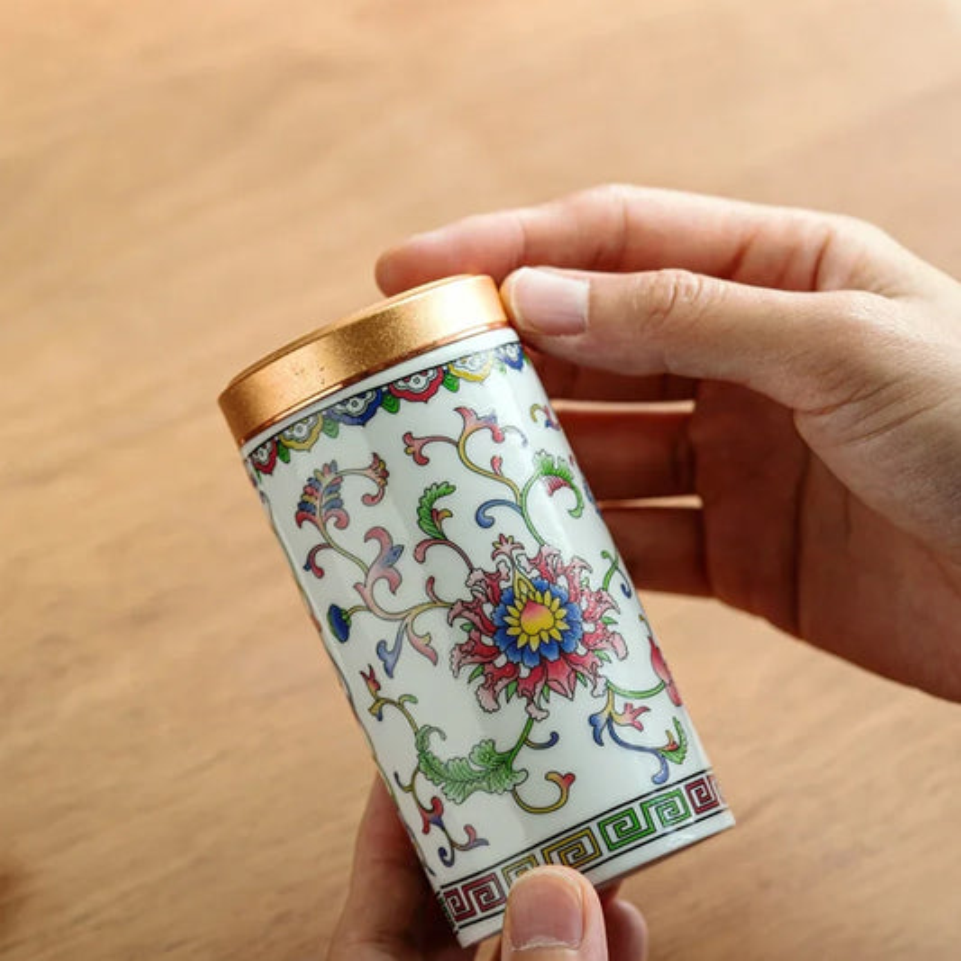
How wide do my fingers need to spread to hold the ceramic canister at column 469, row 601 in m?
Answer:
0.046
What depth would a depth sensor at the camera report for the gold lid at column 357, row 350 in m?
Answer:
0.295
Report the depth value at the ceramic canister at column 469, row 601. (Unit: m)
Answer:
0.296
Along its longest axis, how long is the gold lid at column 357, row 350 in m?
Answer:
0.045
